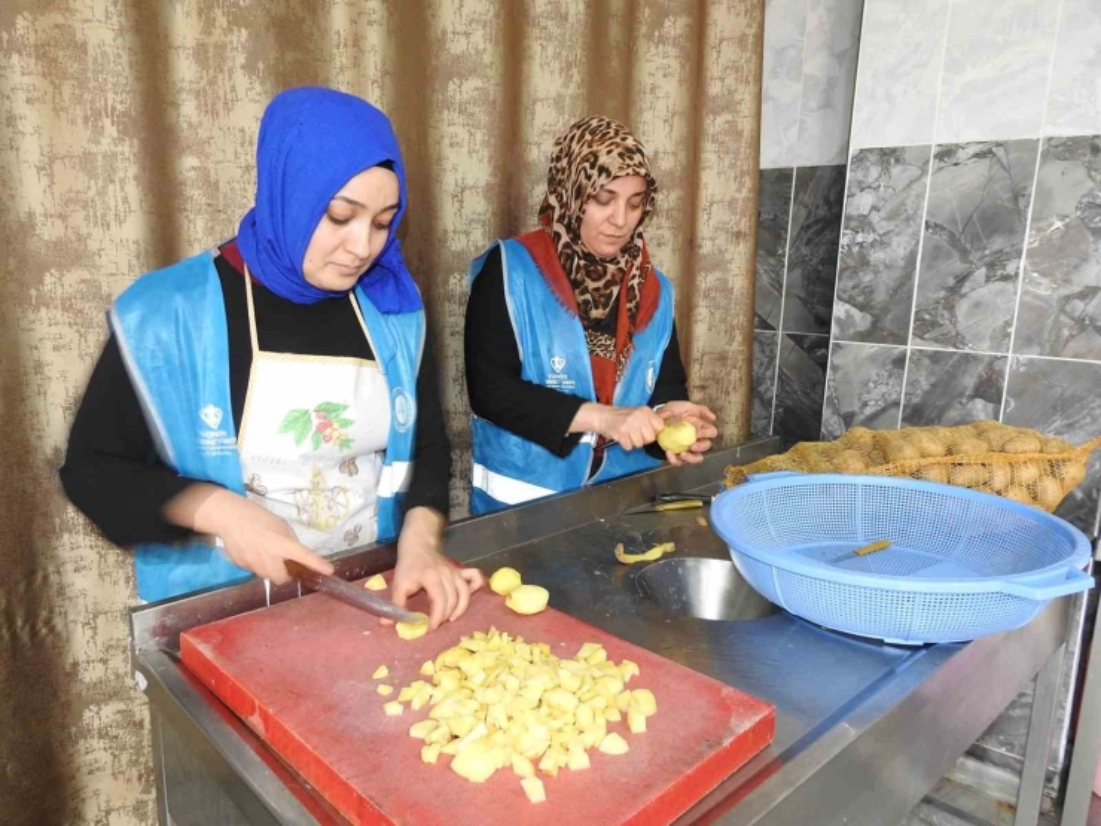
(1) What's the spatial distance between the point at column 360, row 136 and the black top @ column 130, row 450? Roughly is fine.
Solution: Straight line: 2 feet.
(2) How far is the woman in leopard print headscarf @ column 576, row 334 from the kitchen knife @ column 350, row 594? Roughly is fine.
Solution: Just about 3 feet.
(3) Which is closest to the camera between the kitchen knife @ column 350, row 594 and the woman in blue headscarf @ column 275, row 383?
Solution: The kitchen knife is in front.
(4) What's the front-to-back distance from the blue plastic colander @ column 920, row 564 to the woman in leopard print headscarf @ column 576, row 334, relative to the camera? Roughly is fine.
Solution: Close to 2 feet.
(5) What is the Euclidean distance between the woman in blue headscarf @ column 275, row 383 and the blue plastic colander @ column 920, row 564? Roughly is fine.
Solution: Estimated: 3 feet.
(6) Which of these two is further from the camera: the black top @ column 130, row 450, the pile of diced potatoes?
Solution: The farther one is the black top.
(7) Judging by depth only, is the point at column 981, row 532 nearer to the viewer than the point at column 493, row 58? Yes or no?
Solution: yes
